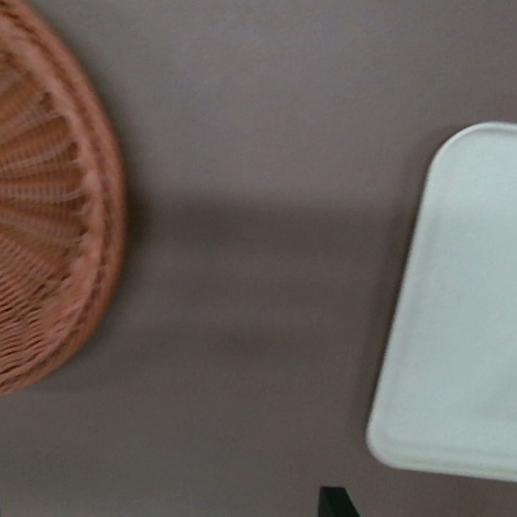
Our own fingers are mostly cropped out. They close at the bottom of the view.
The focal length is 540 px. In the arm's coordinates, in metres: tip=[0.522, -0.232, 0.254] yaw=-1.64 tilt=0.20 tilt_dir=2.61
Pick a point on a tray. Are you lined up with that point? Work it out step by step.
Tray: at (509, 313)
Spot straight below the gripper: (215, 273)
Gap right in the picture ≈ 0.215 m
Gap up in the picture ≈ -0.027 m
Picture right, in the arm's axes = (cos(yaw), sin(yaw)) = (cos(-1.64), sin(-1.64)) = (-0.069, -0.998)
Picture up, in the arm's axes = (-sin(yaw), cos(yaw)) = (0.998, -0.069)
Move = gap right · picture right + gap up · picture up = 0.215 · (-0.069, -0.998) + (-0.027) · (0.998, -0.069) = (-0.042, -0.213) m
Goal = tip + move = (0.522, -0.232) + (-0.042, -0.213) = (0.480, -0.445) m
Distance to move = √((-0.042)² + (-0.213)²) = 0.217 m
Lined up (within 0.02 m)? 0.217 ≥ 0.02, so no
